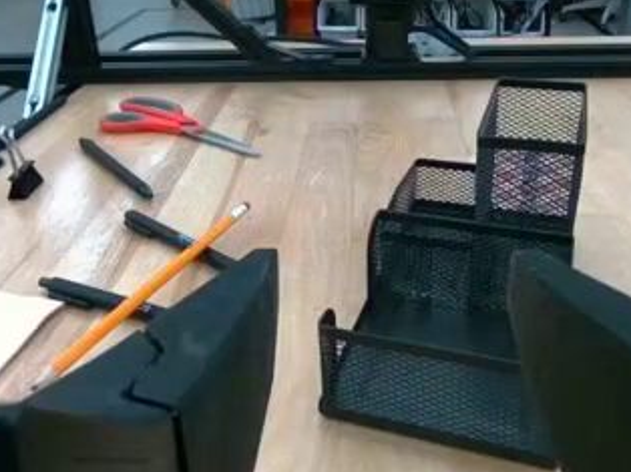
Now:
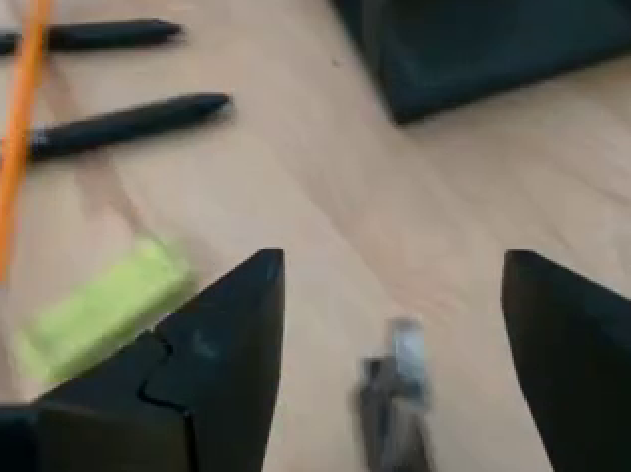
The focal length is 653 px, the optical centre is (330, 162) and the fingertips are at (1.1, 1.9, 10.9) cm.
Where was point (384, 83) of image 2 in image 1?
[325, 384]
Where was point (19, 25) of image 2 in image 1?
[197, 238]
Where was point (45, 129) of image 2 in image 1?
[153, 304]
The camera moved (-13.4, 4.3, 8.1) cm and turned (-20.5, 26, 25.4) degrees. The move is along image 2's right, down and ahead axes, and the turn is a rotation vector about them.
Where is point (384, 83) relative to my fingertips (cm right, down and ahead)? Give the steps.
Match in image 1: (325, 384)
Lens distortion: small
Corrected for the turn = (325, 384) rotated by (20.5, -26, -25.4) degrees = (74, 202)
Parallax in x = 74 - 384 = -310 px
Pixels from centre = 74 - 330 = -256 px
Depth = (focal length * move right - pixels from centre * move ahead) / parallax = (653 * (-13.4) - (-256) * 8.1) / (-310) = (-8750.2 - (-2073.6)) / (-310) = -6676.6 / (-310) = 21.5 cm
Right of the camera = (x - centre x) * depth / focal length = (384 - 330) * 21.5 / 653 = 1.8 cm
Down from the camera = (y - centre y) * depth / focal length = (83 - 162) * 21.5 / 653 = -2.6 cm
From the fingertips = (right, down, depth) - fingertips = (1.8, -2.6, 21.5) - (1.1, 1.9, 10.9) = (0.7, -4.5, 10.6) cm
If I closed now, would that point be between the fingertips? no
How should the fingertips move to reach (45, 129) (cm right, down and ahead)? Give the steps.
Match in image 1: (153, 304)
Lens distortion: small
Corrected for the turn = (153, 304) rotated by (20.5, -26, -25.4) degrees = (-166, 227)
Parallax in x = -166 - 45 = -211 px
Pixels from centre = -166 - 330 = -496 px
Depth = (focal length * move right - pixels from centre * move ahead) / parallax = (653 * (-13.4) - (-496) * 8.1) / (-211) = (-8750.2 - (-4017.6)) / (-211) = -4732.6 / (-211) = 22.4 cm
Right of the camera = (x - centre x) * depth / focal length = (45 - 330) * 22.4 / 653 = -9.8 cm
Down from the camera = (y - centre y) * depth / focal length = (129 - 162) * 22.4 / 653 = -1.1 cm
From the fingertips = (right, down, depth) - fingertips = (-9.8, -1.1, 22.4) - (1.1, 1.9, 10.9) = (-10.9, -3.0, 11.5) cm
If I closed now, would that point be between the fingertips? no
